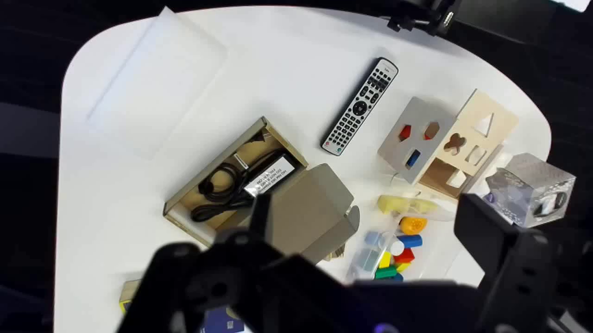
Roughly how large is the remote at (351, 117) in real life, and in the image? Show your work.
True size ~ 20.4 cm
Edge pixels: (328, 151), (390, 61)
Size in the image = sqrt((390 - 328)**2 + (151 - 61)**2) = 109 px
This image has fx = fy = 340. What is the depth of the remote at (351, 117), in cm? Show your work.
Distance = focal length * true size / size in the image = 340 * 20.4 / 109 = 63.6 cm
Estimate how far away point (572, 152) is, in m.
2.032
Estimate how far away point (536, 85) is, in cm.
175.4
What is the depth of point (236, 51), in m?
0.574
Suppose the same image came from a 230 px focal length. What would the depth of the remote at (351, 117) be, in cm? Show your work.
Distance = focal length * true size / size in the image = 230 * 20.4 / 109 = 43.0 cm
